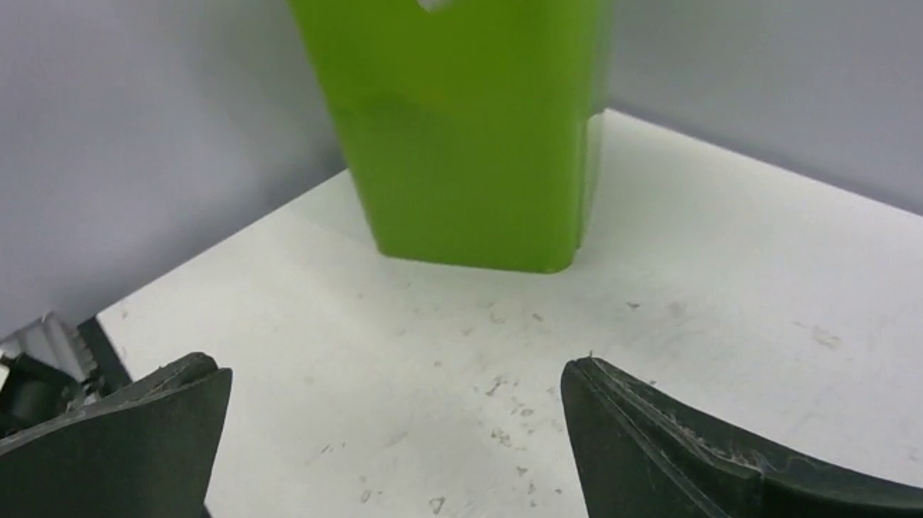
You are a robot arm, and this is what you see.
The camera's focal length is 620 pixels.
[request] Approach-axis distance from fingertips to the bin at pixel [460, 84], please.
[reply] ~38.0 cm
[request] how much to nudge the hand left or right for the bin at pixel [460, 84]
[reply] Right: 5.1 cm
